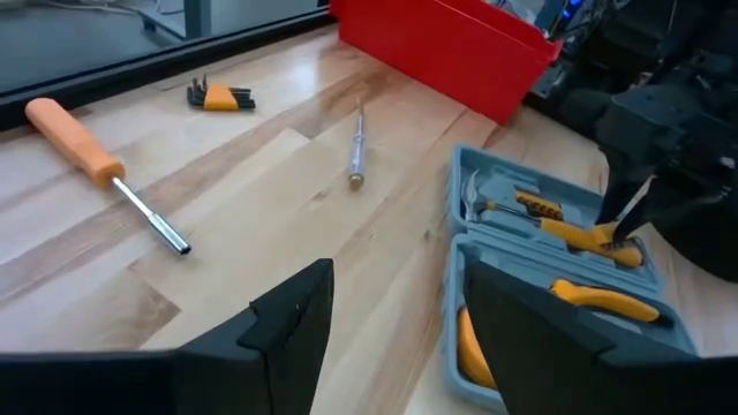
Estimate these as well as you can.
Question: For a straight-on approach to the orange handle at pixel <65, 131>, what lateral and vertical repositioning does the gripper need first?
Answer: 0.226m left, 0.019m up

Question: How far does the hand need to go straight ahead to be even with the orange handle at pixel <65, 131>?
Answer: 0.165m

